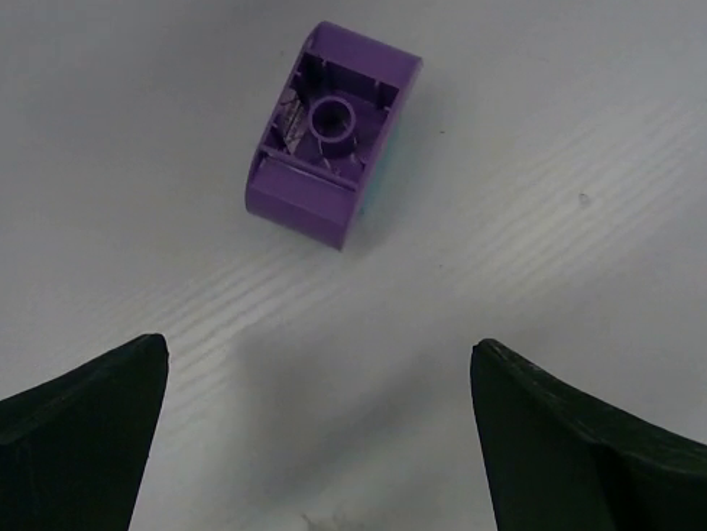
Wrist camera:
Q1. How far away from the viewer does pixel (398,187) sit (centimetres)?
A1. ~19cm.

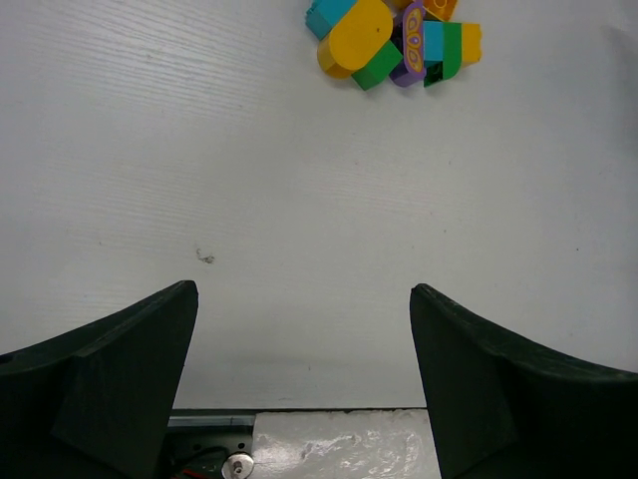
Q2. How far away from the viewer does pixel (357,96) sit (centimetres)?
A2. ~35cm.

